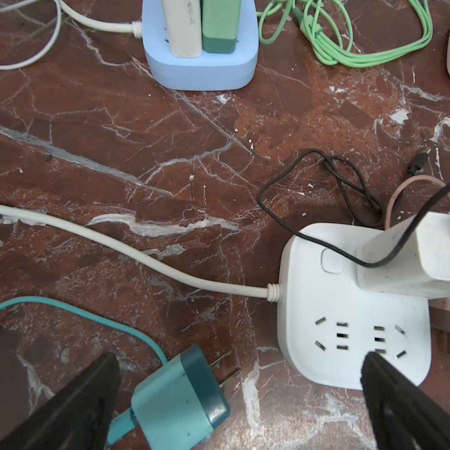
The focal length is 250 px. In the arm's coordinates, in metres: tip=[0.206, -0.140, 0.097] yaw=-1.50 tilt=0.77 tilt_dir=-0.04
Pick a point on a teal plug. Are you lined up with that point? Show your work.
Teal plug: at (178, 401)
Where the gripper would land if lowered straight down: (224, 340)
Gap right in the picture ≈ -0.027 m
Gap up in the picture ≈ -0.026 m
Picture right, in the arm's axes = (cos(yaw), sin(yaw)) = (cos(-1.50), sin(-1.50)) = (0.071, -0.997)
Picture up, in the arm's axes = (-sin(yaw), cos(yaw)) = (0.997, 0.071)
Move = gap right × picture right + gap up × picture up = -0.027 × (0.071, -0.997) + (-0.026) × (0.997, 0.071) = (-0.028, 0.025) m
Target = tip + move = (0.206, -0.140) + (-0.028, 0.025) = (0.178, -0.115) m
Distance to move = √((-0.028)² + 0.025²) = 0.038 m
Lined up (within 0.02 m)? 0.038 ≥ 0.02, so no
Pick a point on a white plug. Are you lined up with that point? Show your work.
White plug: at (439, 257)
Where the gripper would land if lowered straight down: (224, 340)
Gap right in the picture ≈ 0.095 m
Gap up in the picture ≈ 0.041 m
Picture right, in the arm's axes = (cos(yaw), sin(yaw)) = (cos(-1.50), sin(-1.50)) = (0.071, -0.997)
Picture up, in the arm's axes = (-sin(yaw), cos(yaw)) = (0.997, 0.071)
Move = gap right × picture right + gap up × picture up = 0.095 × (0.071, -0.997) + 0.041 × (0.997, 0.071) = (0.048, -0.092) m
Target = tip + move = (0.206, -0.140) + (0.048, -0.092) = (0.254, -0.232) m
Distance to move = √(0.048² + (-0.092)²) = 0.104 m
Lined up (within 0.02 m)? 0.104 ≥ 0.02, so no
